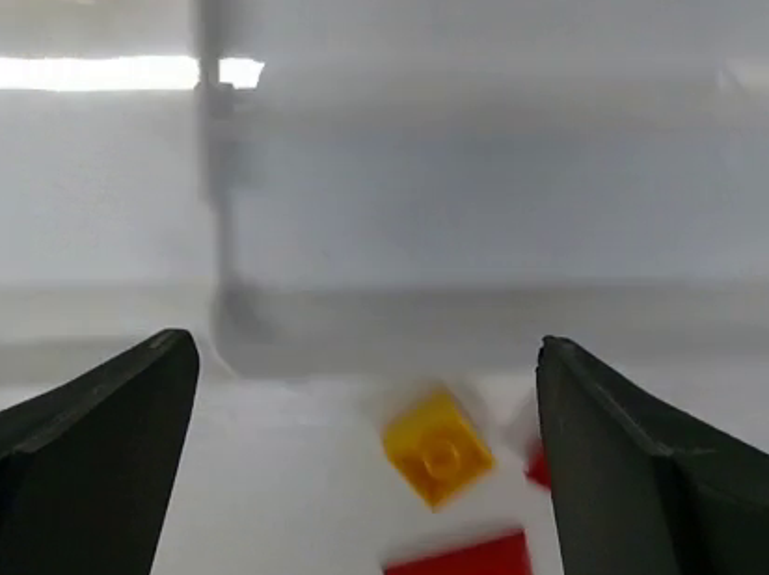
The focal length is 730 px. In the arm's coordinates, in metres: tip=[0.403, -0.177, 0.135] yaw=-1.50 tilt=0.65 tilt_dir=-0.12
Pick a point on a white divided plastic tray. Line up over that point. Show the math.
White divided plastic tray: pixel (624, 82)
Going straight down, the gripper lands at: (325, 231)
Error right in the image ≈ 0.107 m
Error up in the image ≈ 0.053 m
Image right, in the arm's axes = (cos(yaw), sin(yaw)) = (cos(-1.50), sin(-1.50)) = (0.071, -0.997)
Image up, in the arm's axes = (-sin(yaw), cos(yaw)) = (0.997, 0.071)
Move = error right * image right + error up * image up = 0.107 * (0.071, -0.997) + 0.053 * (0.997, 0.071) = (0.060, -0.103) m
New position = tip + move = (0.403, -0.177) + (0.060, -0.103) = (0.463, -0.280) m
Distance to move = sqrt(0.060^2 + (-0.103)^2) = 0.119 m
Already lined up (within 0.02 m)? 0.119 >= 0.02, so no
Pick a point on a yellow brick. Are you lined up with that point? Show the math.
Yellow brick: pixel (434, 447)
Going straight down, the gripper lands at: (325, 231)
Error right in the image ≈ 0.039 m
Error up in the image ≈ -0.081 m
Image right, in the arm's axes = (cos(yaw), sin(yaw)) = (cos(-1.50), sin(-1.50)) = (0.071, -0.997)
Image up, in the arm's axes = (-sin(yaw), cos(yaw)) = (0.997, 0.071)
Move = error right * image right + error up * image up = 0.039 * (0.071, -0.997) + (-0.081) * (0.997, 0.071) = (-0.078, -0.045) m
New position = tip + move = (0.403, -0.177) + (-0.078, -0.045) = (0.325, -0.222) m
Distance to move = sqrt((-0.078)^2 + (-0.045)^2) = 0.090 m
Lined up (within 0.02 m)? 0.090 >= 0.02, so no
